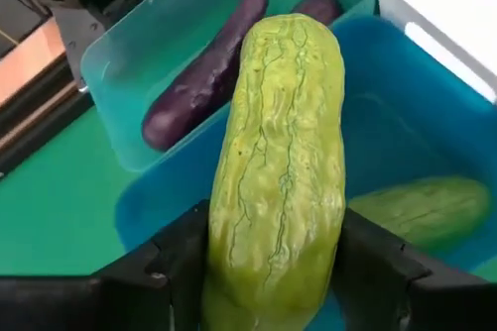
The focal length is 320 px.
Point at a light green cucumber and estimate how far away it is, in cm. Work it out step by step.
Location: (279, 144)
Opposite edges: (216, 169), (344, 178)
Size in pixels = √((344 − 216)² + (178 − 169)²) = 128 px
True size ≈ 3.5 cm
Distance = focal length × true size / size in pixels = 320 × 3.5 / 128 = 8.8 cm
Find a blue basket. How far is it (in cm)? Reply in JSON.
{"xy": [397, 123], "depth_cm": 21.2}
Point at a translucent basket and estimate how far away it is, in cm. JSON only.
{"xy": [135, 63], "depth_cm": 26.6}
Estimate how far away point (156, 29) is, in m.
0.260
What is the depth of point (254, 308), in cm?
7.7
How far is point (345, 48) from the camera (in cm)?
20.3
